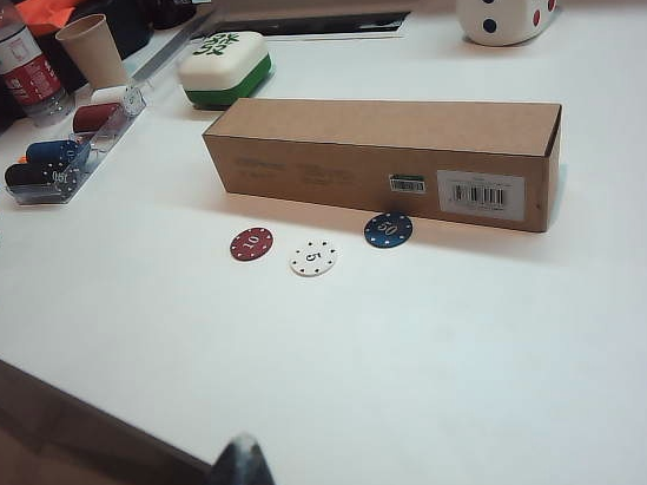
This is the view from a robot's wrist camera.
Is the blue chip at (388, 229)'s width under 2 centimetres? Write 1 for yes and 0 for no.

0

Is the white chip at (312, 259)'s width under 8 centimetres? Write 1 for yes and 0 for no.

1

What is the distance between the white chip at (312, 259) and the blue chip at (388, 229), measured point to point?

About 6.5 centimetres.

the depth at the blue chip at (388, 229)?

42.9 centimetres.

How far is the rectangular box at (380, 159) located from the red chip at (250, 244)?

About 13.3 centimetres.

Tell me the distance between the camera and the rectangular box.

Depth: 41.0 centimetres.

